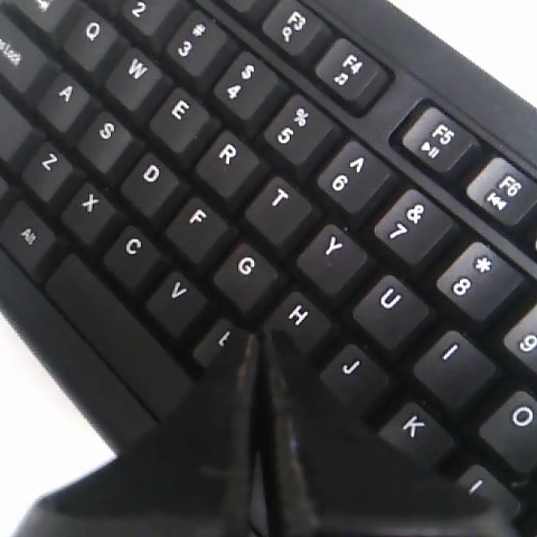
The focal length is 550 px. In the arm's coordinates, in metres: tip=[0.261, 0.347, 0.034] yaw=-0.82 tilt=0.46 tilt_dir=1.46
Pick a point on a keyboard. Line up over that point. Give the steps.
Keyboard: at (233, 157)
Spot straight below the gripper: (287, 375)
Gap right in the image: about -0.016 m
Gap up in the image: about 0.057 m
Image right, in the arm's axes = (cos(yaw), sin(yaw)) = (cos(-0.82), sin(-0.82)) = (0.682, -0.731)
Image up, in the arm's axes = (-sin(yaw), cos(yaw)) = (0.731, 0.682)
Move = gap right * image right + gap up * image up = -0.016 * (0.682, -0.731) + 0.057 * (0.731, 0.682) = (0.031, 0.051) m
Goal = tip + move = (0.261, 0.347) + (0.031, 0.051) = (0.292, 0.398) m
Length of the move = sqrt(0.031^2 + 0.051^2) = 0.060 m
Already lined up (within 0.02 m)? 0.060 >= 0.02, so no
